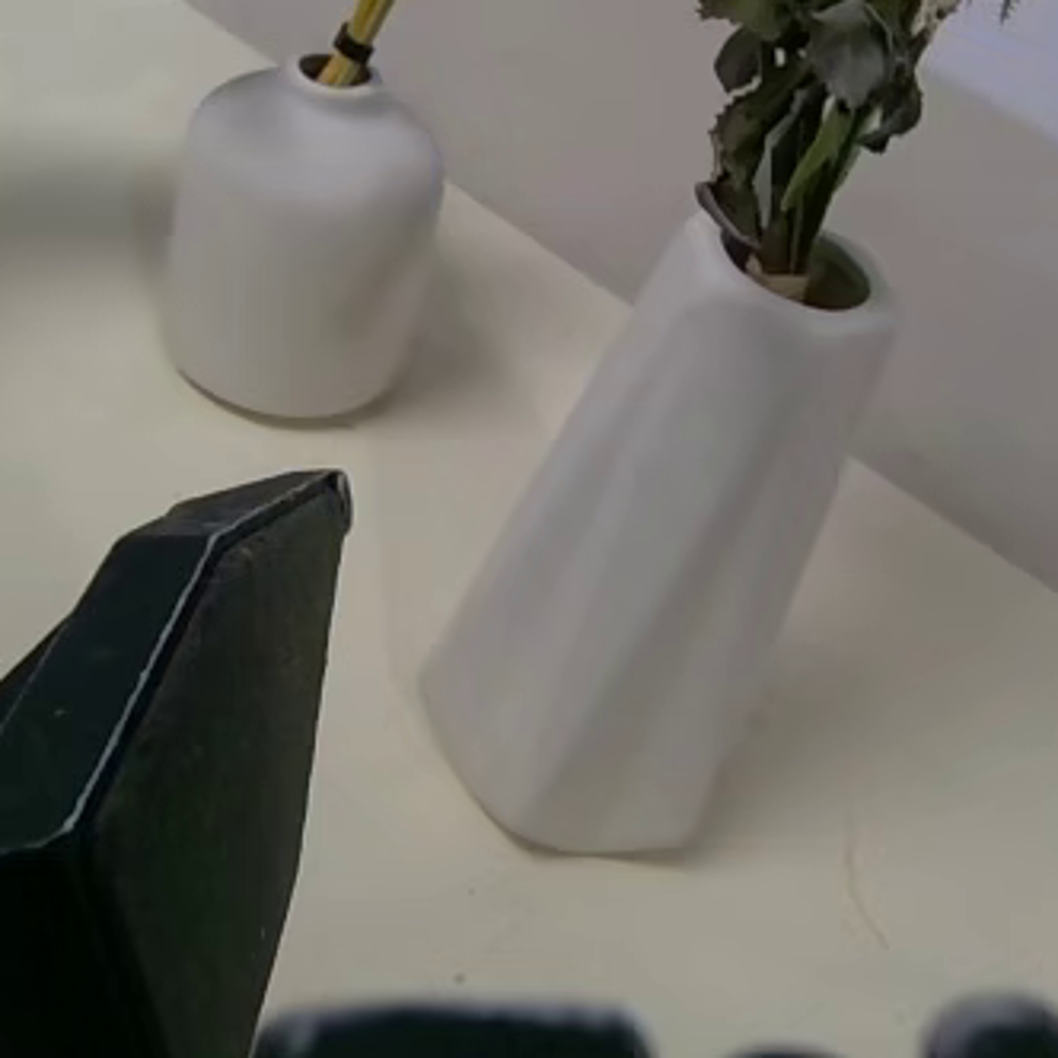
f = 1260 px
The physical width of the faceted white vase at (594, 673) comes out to 60mm.
